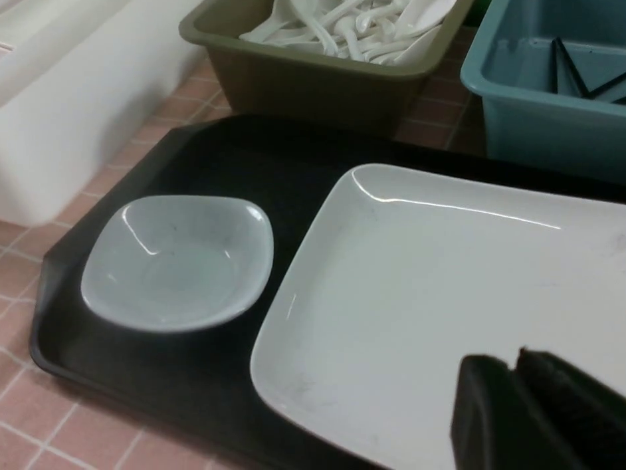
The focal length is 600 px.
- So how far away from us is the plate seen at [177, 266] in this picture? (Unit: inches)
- Maybe 17.5 in.
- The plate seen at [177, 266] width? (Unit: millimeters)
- The plate seen at [177, 266]: about 126 mm.
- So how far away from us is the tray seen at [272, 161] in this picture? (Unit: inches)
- Maybe 20.6 in.
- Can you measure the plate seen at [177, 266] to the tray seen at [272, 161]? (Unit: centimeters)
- roughly 13.6 cm
